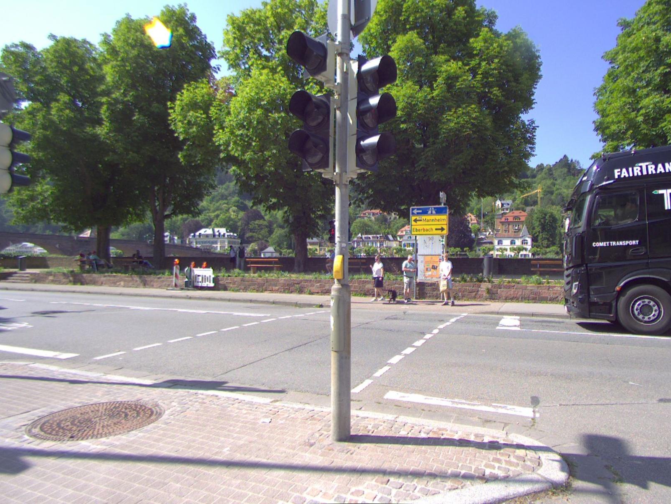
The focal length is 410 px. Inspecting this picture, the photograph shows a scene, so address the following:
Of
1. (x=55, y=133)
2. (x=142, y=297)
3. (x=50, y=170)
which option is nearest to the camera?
(x=142, y=297)

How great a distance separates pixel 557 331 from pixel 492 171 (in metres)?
12.1

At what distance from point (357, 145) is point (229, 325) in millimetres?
6911

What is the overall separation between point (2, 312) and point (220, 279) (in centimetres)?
954

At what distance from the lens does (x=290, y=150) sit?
10.3 ft

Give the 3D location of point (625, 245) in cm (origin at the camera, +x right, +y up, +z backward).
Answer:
(620, 15, -839)

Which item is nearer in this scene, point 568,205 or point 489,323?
point 489,323

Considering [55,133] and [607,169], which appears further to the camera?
[55,133]

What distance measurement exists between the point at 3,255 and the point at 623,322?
4284 cm

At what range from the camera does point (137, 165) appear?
31112 mm

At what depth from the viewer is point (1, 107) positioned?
5.43 m

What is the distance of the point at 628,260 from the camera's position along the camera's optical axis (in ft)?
27.7

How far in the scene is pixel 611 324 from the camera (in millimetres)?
9051

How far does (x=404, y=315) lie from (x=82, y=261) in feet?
83.7

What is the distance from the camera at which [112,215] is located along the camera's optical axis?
3202cm

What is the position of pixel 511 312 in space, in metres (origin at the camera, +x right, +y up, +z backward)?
(5.24, -1.73, -11.96)

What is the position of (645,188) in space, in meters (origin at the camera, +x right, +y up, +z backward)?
(6.61, 1.31, -8.38)

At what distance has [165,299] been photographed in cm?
1532

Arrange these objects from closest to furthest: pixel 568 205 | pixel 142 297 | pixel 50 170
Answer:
1. pixel 568 205
2. pixel 142 297
3. pixel 50 170

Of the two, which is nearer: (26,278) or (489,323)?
(489,323)

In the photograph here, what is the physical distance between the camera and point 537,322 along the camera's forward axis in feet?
31.7

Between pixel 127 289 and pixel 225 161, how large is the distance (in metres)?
9.13

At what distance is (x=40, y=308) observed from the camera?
1247cm
